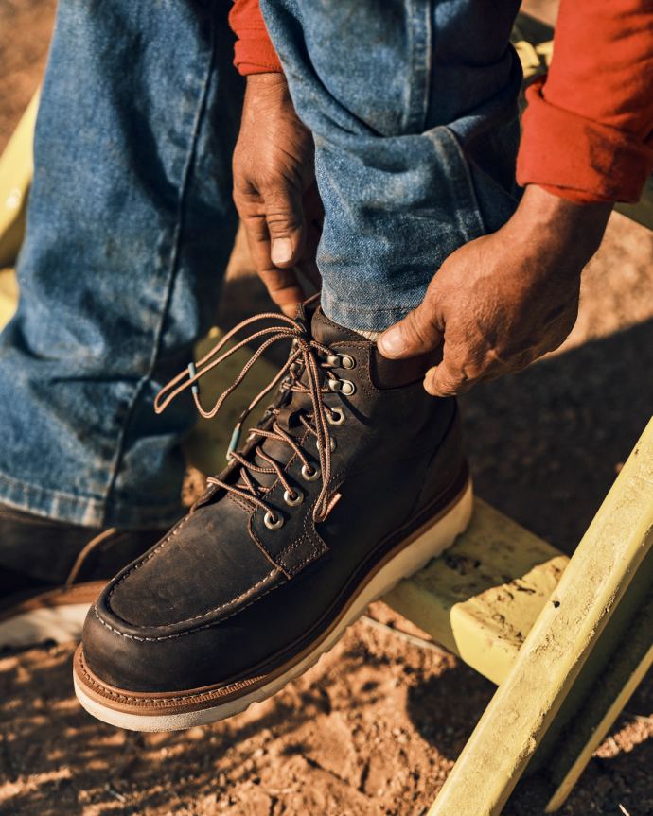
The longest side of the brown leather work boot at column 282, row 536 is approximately 29.4 cm.
